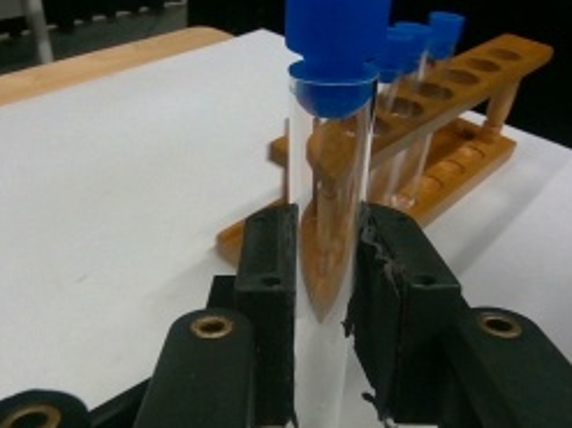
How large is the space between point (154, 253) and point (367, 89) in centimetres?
22.5

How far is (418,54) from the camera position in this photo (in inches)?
9.23

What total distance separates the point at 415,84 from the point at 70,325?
0.660 feet

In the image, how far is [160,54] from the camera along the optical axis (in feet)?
1.79

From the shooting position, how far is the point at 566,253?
0.31 meters

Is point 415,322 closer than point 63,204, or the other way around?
point 415,322

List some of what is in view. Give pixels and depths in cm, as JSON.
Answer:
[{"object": "wooden tube rack", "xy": [434, 128], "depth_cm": 25.1}, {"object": "blue cap", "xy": [339, 17], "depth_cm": 6.3}]

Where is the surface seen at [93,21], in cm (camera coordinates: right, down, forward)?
(-86.0, -85.9, 226.1)

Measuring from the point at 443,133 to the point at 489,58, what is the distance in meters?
0.08

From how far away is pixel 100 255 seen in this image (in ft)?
0.89

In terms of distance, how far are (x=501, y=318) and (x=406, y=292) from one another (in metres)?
0.01

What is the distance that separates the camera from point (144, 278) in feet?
0.85

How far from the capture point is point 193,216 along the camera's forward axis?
304mm

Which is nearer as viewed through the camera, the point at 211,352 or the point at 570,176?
the point at 211,352

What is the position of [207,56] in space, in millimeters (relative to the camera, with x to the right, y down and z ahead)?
(-78, -156, 504)

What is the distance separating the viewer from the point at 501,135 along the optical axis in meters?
0.39

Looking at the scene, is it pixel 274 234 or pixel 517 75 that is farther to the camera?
pixel 517 75

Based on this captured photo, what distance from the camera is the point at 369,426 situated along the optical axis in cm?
20.6
